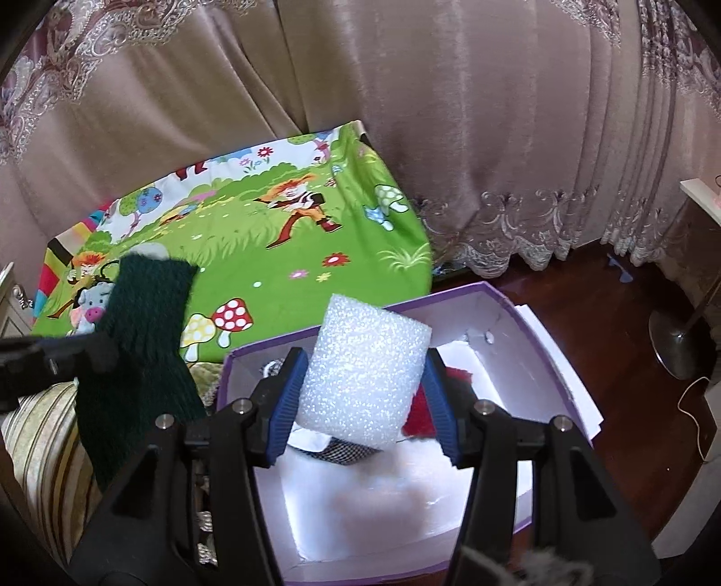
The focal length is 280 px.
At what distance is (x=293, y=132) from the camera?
677 mm

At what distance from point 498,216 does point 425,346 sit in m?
0.831

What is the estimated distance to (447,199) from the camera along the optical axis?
2.562 ft

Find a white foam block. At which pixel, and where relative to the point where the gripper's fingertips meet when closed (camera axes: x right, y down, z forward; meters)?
(361, 374), offset (-0.002, 0.001, -0.024)

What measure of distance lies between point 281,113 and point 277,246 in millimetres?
459

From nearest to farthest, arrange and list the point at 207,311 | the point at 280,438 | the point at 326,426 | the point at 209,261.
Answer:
the point at 280,438
the point at 326,426
the point at 207,311
the point at 209,261

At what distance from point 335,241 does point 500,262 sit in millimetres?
789

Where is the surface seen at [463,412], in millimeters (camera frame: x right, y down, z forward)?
(30, 40, 75)

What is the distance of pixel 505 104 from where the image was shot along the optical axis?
1.804 ft

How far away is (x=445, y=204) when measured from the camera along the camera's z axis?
2.609ft

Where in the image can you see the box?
(554, 361)

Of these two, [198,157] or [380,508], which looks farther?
[198,157]

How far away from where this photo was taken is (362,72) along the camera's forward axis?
533 millimetres

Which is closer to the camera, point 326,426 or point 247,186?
point 326,426

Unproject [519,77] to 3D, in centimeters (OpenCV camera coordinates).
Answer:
(40.0, -52.2, 48.5)

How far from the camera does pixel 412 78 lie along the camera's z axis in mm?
521

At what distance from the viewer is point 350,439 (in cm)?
9.9

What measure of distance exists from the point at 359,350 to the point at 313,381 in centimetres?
2.3

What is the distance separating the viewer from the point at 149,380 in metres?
0.101
